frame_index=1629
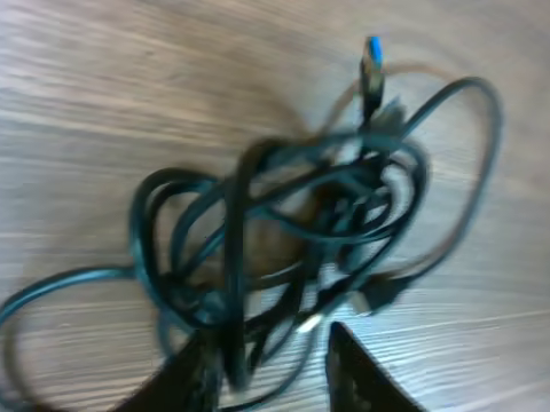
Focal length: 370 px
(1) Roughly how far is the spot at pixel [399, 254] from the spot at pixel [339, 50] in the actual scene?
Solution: Roughly 14.4 cm.
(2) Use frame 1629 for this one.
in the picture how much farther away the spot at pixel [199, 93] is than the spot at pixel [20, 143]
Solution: It's 2.4 cm farther away.
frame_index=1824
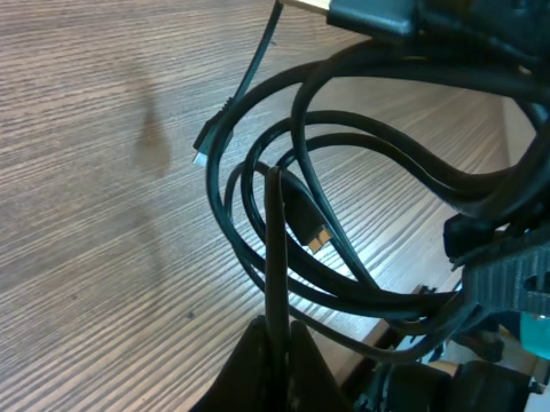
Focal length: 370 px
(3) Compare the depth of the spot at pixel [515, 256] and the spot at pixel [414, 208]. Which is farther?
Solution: My answer is the spot at pixel [414, 208].
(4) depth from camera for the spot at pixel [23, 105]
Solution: Somewhere near 21.6 cm.
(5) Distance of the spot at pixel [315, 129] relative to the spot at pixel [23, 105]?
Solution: About 24.3 cm, straight-line.
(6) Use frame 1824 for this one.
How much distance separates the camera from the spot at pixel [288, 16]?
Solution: I'd say 34.4 cm.
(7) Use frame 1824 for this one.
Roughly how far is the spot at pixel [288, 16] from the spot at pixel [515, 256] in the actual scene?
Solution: I get 31.4 cm.
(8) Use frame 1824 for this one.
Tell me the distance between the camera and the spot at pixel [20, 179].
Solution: That's 21.6 cm.
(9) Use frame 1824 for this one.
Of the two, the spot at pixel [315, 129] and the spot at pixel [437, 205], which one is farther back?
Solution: The spot at pixel [437, 205] lies farther out.
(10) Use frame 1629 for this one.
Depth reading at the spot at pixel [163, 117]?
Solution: I'd estimate 16.0 cm.
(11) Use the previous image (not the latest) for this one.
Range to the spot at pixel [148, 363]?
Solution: The spot at pixel [148, 363] sits about 19.5 cm away.
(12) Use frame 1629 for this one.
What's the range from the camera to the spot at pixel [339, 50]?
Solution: Approximately 18.9 cm.
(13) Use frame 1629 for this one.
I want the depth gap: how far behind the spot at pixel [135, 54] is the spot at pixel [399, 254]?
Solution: by 11.0 cm
